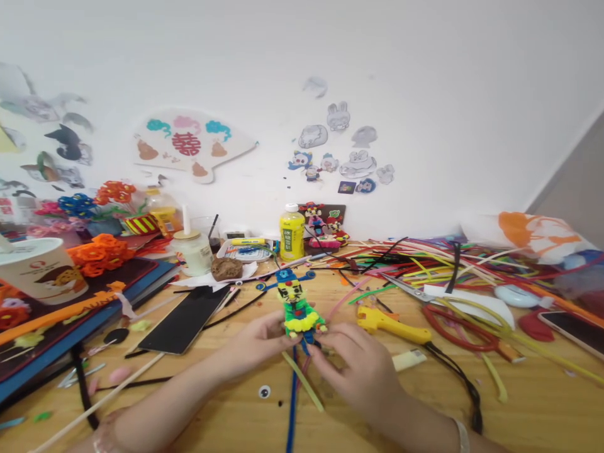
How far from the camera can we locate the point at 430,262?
49.9 cm

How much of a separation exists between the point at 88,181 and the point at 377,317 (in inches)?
33.62

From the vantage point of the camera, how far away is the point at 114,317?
0.347m

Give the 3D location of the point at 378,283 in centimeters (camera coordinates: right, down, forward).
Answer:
(17.3, 17.1, 46.2)

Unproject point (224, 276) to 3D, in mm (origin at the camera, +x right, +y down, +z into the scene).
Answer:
(-170, 144, 435)

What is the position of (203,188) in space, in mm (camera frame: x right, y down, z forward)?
(-281, -144, 563)

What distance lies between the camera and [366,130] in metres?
0.472

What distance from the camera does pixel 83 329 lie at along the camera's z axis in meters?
0.316

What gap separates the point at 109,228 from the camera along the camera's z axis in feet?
1.936

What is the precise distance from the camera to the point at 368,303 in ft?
1.238

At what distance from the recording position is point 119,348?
30.3cm

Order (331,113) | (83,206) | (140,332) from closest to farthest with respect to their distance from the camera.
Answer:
1. (140,332)
2. (331,113)
3. (83,206)

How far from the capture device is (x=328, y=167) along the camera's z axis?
52.6cm

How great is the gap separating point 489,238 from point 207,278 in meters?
0.751

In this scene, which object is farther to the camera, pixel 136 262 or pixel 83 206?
pixel 83 206

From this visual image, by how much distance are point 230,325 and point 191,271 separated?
0.198m

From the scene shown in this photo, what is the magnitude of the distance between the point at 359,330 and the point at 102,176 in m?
0.777

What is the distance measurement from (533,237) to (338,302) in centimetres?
48.9

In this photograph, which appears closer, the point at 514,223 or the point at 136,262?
the point at 136,262

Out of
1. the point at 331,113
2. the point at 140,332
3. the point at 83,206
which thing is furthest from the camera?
the point at 83,206

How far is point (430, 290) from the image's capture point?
0.427 m

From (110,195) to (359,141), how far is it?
65.3 centimetres
